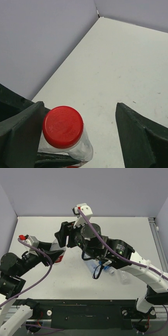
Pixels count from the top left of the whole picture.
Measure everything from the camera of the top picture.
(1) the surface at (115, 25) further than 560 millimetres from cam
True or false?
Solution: true
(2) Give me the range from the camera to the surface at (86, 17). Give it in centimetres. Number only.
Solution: 84.3
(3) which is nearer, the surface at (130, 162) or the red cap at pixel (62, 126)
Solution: surface at (130, 162)
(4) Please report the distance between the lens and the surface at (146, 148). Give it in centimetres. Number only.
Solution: 7.9
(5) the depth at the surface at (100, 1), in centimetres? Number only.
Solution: 82.2
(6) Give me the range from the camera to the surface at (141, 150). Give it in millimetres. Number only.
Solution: 85
